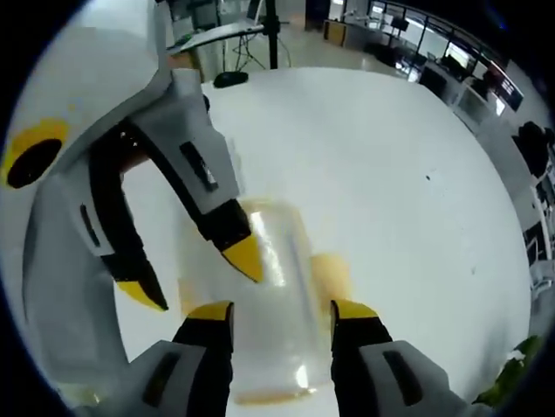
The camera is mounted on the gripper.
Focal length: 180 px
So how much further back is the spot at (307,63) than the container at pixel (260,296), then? 202.9cm
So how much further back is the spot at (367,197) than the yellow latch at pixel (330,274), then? 4.8cm
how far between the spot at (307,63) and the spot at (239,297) 317.8cm
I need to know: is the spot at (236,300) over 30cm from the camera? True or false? false
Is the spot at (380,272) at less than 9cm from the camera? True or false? false
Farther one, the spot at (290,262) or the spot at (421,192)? the spot at (421,192)
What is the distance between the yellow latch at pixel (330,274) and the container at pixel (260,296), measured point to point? 8.7cm
